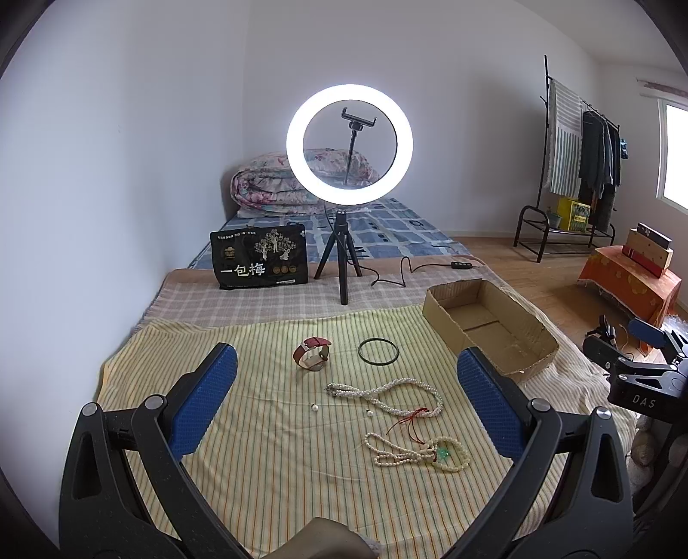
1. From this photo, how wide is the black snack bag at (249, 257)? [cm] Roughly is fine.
approx. 14 centimeters
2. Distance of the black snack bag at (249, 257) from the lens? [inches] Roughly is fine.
approx. 24 inches
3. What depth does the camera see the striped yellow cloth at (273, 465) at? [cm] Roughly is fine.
approx. 25 centimeters
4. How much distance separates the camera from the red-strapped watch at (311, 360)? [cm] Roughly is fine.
approx. 42 centimeters
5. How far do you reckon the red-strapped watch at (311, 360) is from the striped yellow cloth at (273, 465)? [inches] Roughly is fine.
approx. 8 inches
